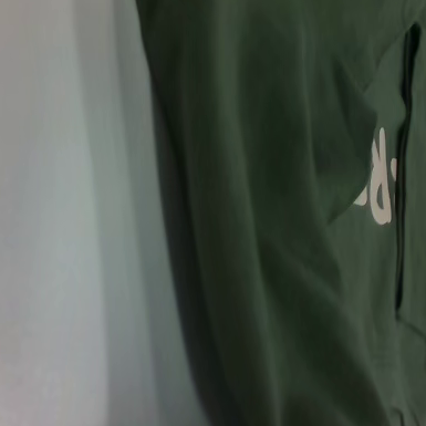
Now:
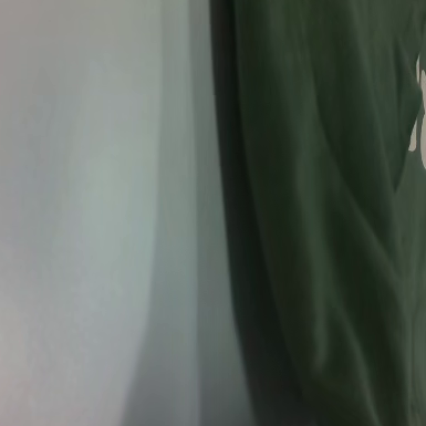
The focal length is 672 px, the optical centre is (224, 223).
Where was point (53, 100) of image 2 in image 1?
out of view
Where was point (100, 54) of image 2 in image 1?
out of view
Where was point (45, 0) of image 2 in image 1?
out of view
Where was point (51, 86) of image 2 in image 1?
out of view
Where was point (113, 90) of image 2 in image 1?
out of view
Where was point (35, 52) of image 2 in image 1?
out of view
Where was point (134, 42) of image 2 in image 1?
out of view
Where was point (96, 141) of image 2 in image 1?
out of view
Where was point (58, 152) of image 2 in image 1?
out of view
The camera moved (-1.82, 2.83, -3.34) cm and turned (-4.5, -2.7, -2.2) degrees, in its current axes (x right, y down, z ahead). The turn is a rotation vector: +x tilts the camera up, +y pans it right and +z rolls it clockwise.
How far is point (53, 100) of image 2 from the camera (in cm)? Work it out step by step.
In image 1: out of view, so can't triangulate
Depth ≈ 12.7 cm
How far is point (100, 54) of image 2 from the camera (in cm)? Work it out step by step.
In image 1: out of view, so can't triangulate
Depth ≈ 13.7 cm
